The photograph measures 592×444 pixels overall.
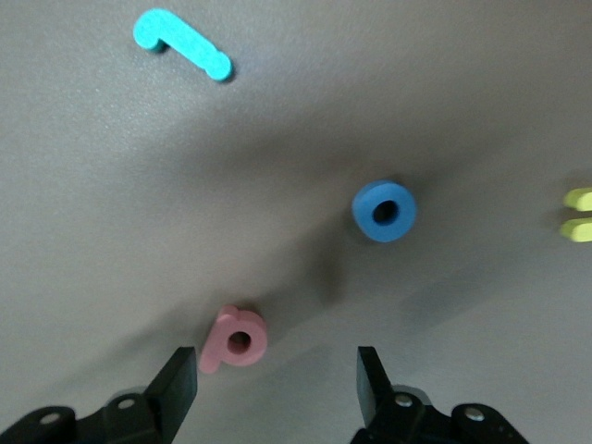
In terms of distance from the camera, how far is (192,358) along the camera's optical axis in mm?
153

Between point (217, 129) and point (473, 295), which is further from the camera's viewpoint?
point (473, 295)

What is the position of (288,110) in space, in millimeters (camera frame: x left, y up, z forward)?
(4, 45, 138)

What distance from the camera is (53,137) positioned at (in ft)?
0.436

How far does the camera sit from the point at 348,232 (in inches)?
6.11

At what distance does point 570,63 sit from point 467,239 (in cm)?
8.1

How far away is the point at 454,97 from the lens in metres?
0.143

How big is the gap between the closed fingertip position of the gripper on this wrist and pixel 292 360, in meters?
0.010

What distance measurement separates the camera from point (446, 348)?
17.7 cm

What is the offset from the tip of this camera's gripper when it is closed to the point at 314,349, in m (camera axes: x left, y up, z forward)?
(-0.018, 0.004, 0.006)

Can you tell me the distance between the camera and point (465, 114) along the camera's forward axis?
0.145 metres

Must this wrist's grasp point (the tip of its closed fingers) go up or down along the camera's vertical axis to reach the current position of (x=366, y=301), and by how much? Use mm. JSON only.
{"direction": "up", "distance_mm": 28}

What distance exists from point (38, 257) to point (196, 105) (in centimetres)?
9.0

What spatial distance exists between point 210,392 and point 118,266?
0.244ft

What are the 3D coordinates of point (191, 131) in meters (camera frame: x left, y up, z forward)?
(0.041, 0.036, 0.137)

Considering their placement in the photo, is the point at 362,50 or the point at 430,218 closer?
the point at 362,50

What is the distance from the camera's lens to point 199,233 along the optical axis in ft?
0.488

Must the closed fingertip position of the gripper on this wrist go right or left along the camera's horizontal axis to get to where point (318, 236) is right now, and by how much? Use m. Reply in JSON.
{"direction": "right", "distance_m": 0.019}

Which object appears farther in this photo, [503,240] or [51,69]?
[503,240]

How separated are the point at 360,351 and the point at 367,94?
10.4 centimetres

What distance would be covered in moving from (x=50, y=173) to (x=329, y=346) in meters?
0.139

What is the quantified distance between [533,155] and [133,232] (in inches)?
6.76

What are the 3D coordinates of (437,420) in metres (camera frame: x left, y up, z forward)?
(-0.042, -0.059, 0.108)

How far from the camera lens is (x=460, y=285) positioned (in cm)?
16.8

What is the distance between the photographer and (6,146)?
132 mm
